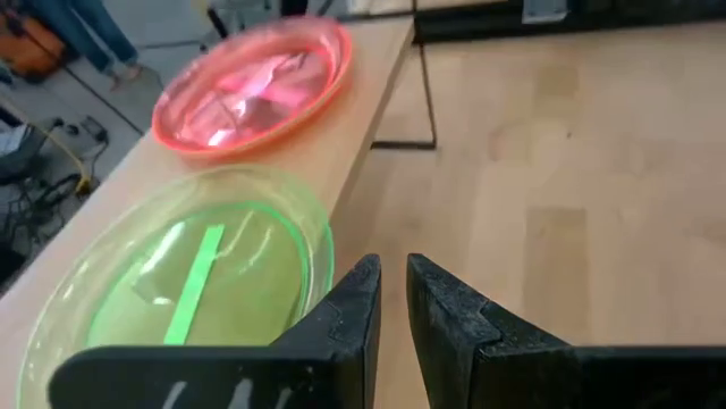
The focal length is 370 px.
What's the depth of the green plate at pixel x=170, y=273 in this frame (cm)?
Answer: 20.2 cm
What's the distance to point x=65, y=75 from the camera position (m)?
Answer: 3.099 m
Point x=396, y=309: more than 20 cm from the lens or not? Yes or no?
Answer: yes
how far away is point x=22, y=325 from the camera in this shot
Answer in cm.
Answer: 21.1 cm
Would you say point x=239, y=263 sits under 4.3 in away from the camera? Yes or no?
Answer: no
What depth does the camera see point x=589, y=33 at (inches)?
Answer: 17.5 in
